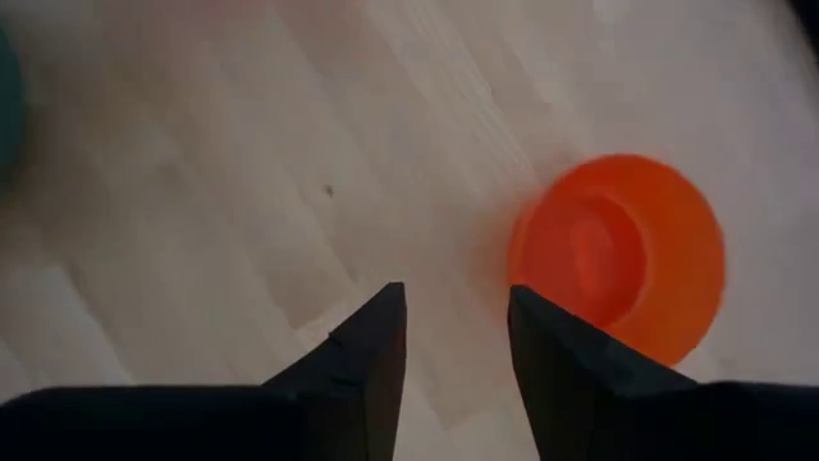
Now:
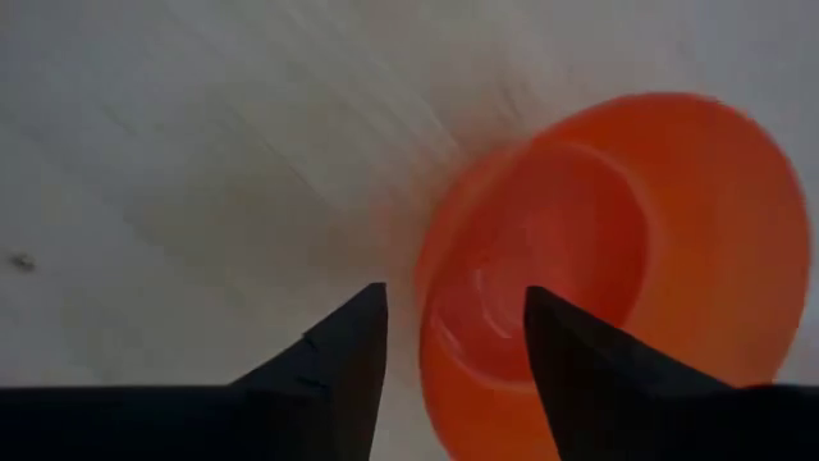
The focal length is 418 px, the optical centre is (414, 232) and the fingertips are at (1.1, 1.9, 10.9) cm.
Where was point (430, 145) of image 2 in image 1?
[523, 171]
